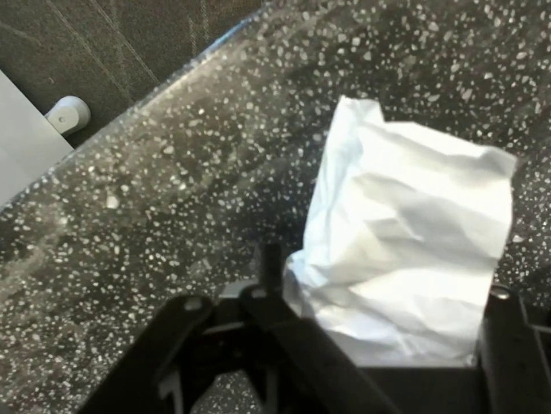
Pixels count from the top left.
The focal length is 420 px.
Q1. Please determine how far apart point [197, 309] and point [65, 222] are. (Unit: mm)
A1. 94

Q2. What's the depth of point [346, 51] in this frame, in mm?
A2. 149

Q3. depth check: point [444, 103] beyond point [497, 221]? Reply YES or NO.
A3. YES.

Q4. Which is the far one, point [433, 356] or point [74, 182]?
A4. point [74, 182]

Q5. How far does the camera sit from point [65, 222], in mm?
A5. 175

Q6. What depth would a depth sensor at the camera report for point [197, 309], in mm?
A6. 113

